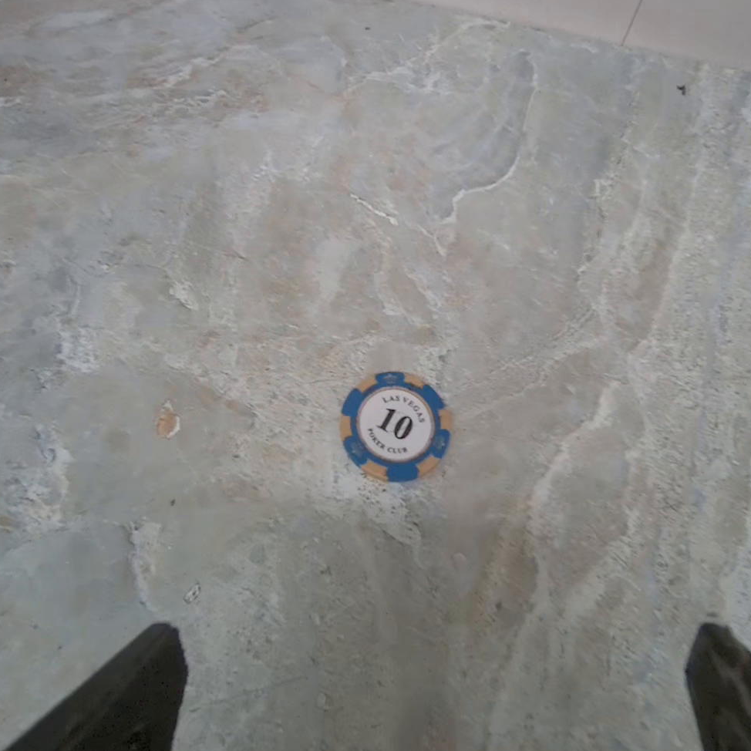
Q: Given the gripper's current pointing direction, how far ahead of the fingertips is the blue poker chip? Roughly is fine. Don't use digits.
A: Ten centimetres
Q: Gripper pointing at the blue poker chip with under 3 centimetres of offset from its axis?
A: Yes
